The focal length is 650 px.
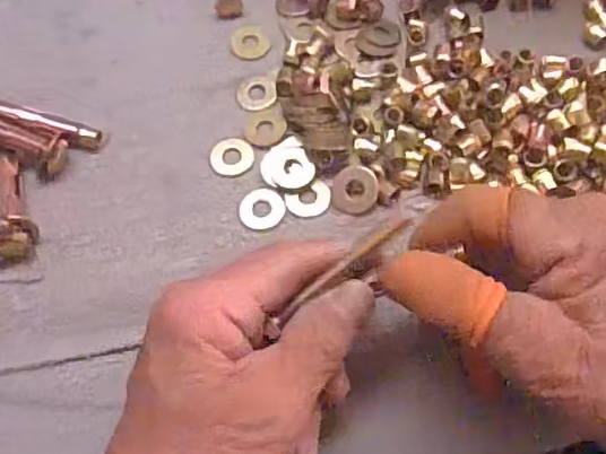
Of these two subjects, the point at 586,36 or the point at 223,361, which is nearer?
the point at 223,361

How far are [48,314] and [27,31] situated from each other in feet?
0.53

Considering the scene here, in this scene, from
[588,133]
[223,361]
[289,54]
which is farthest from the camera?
[289,54]

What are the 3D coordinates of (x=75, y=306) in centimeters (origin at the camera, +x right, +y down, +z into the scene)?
(-9.4, 3.3, 26.7)

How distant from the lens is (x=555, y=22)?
12.99 inches

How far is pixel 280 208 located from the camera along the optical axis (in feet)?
0.96

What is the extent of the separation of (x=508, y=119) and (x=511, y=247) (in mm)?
106

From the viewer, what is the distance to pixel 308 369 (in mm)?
205

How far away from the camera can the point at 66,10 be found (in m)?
0.34

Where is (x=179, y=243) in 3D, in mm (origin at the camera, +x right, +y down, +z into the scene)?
(-55, 7, 285)

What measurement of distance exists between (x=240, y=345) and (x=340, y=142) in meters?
0.12

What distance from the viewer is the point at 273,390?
199mm

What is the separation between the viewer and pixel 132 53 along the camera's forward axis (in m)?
0.33

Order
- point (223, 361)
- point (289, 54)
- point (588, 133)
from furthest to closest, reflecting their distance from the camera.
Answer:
point (289, 54) > point (588, 133) > point (223, 361)

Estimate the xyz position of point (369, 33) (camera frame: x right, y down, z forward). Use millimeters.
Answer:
(34, -100, 332)

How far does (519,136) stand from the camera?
28.8cm

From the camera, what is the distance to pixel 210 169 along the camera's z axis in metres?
0.30

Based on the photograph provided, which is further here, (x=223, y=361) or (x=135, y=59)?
(x=135, y=59)

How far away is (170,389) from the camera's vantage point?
19.4cm

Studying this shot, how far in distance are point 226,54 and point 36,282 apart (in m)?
0.14

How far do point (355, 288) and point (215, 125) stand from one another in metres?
0.13

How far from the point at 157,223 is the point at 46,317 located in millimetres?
61

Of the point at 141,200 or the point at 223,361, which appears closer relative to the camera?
the point at 223,361
